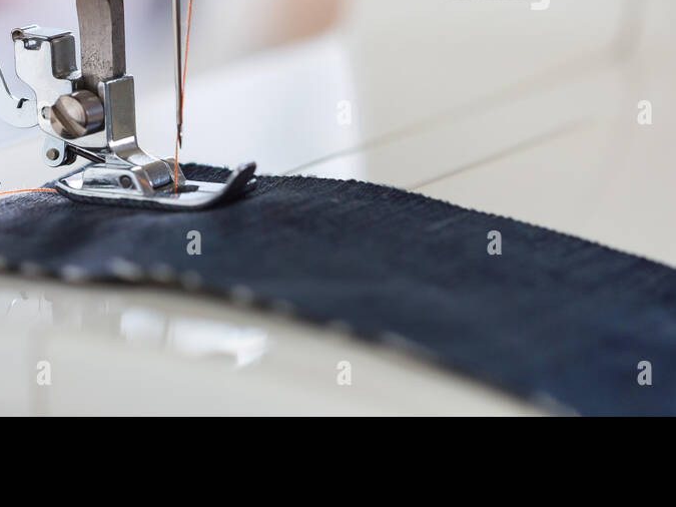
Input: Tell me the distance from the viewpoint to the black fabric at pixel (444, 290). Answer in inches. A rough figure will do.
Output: 13 inches
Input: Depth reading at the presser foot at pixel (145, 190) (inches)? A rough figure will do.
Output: 15 inches
